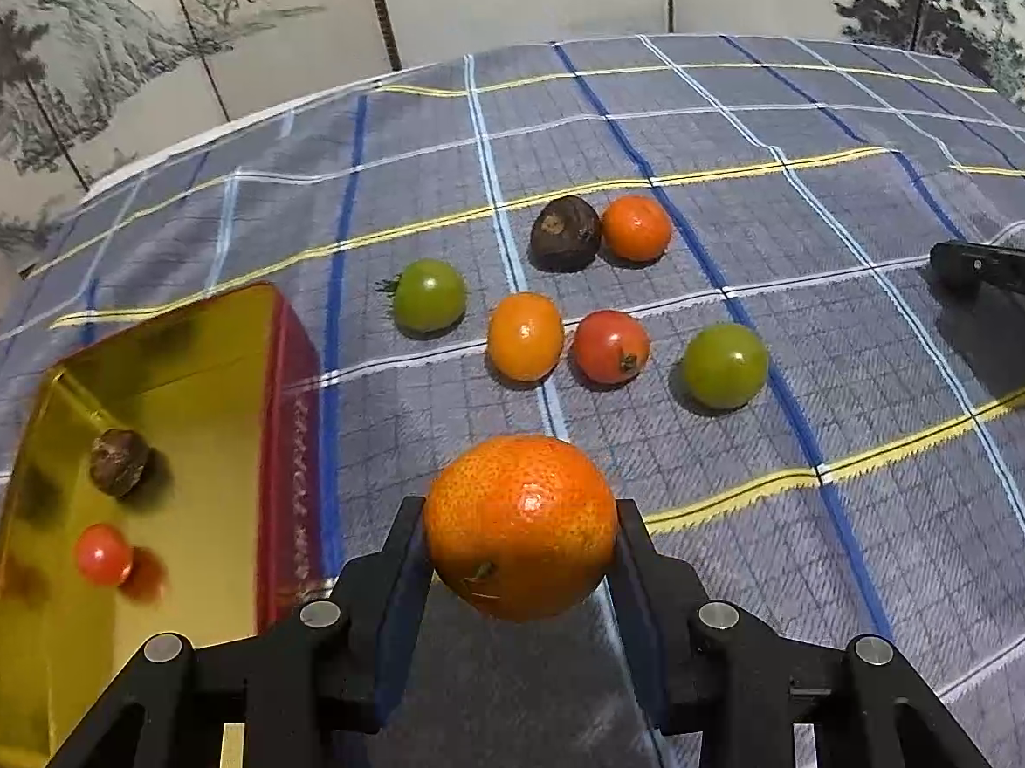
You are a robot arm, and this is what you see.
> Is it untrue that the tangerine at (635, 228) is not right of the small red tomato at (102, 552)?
Yes.
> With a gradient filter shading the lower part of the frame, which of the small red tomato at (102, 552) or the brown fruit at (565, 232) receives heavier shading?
The small red tomato.
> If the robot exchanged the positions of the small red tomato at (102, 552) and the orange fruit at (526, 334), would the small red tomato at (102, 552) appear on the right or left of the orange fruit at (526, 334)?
Right.
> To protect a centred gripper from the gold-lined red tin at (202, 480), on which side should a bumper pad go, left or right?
Left.
